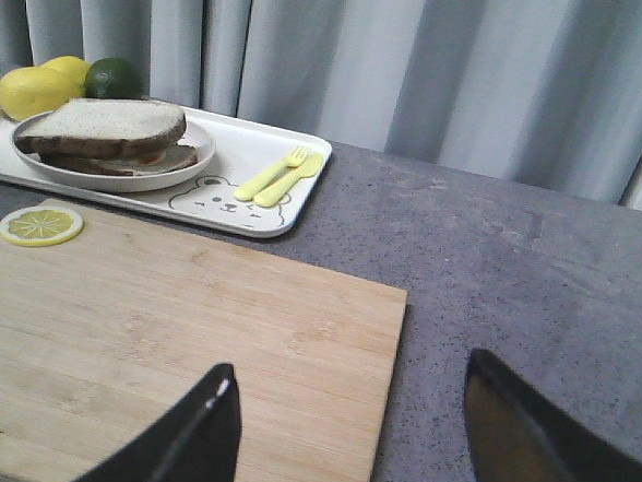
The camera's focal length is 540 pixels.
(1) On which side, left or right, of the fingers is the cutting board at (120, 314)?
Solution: left
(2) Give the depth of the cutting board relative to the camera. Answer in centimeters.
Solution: 36.7
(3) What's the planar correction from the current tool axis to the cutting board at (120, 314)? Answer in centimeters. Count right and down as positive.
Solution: [-15.7, 9.9]
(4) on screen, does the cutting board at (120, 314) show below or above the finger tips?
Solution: above
